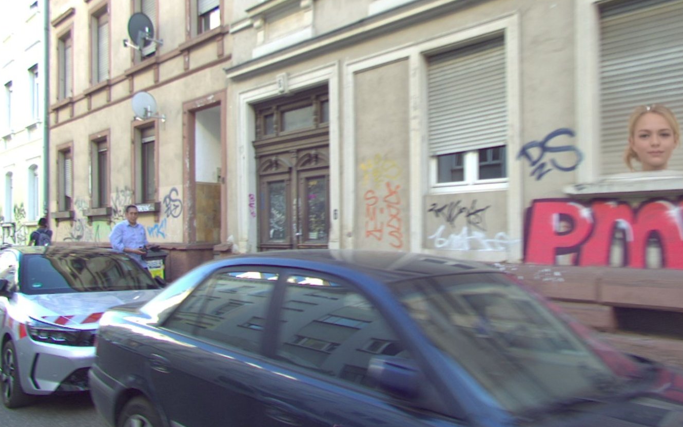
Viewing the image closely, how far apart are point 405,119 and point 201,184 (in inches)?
218

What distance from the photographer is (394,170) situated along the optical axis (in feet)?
23.0

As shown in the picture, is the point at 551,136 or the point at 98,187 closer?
the point at 551,136

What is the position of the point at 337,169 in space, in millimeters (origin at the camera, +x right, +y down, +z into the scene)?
(-50, -636, 7710)

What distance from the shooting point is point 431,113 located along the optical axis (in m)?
6.77

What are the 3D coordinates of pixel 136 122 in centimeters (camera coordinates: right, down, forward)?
(-478, -206, 1227)

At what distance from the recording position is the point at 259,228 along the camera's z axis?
929 cm

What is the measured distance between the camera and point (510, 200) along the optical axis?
5846mm

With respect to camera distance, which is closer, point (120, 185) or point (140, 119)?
point (140, 119)

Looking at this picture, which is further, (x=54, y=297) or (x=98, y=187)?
(x=98, y=187)

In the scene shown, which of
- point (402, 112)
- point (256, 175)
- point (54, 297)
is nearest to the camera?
point (54, 297)

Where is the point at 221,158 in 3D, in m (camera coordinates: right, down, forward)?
(-2.25, -0.99, 9.78)

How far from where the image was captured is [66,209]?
626 inches

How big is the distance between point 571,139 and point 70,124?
1428 cm

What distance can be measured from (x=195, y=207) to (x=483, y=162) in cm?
651

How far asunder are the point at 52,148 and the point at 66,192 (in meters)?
1.55

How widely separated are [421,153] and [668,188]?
9.49 ft

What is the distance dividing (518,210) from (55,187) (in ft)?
48.6

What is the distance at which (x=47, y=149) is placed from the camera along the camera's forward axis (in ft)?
53.8

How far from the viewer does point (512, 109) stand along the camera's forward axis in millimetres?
5820

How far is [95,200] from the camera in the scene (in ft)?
46.4

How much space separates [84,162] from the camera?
14.4 metres

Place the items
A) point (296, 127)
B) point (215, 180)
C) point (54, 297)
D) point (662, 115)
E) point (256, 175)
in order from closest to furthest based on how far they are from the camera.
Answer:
point (54, 297) < point (662, 115) < point (256, 175) < point (296, 127) < point (215, 180)
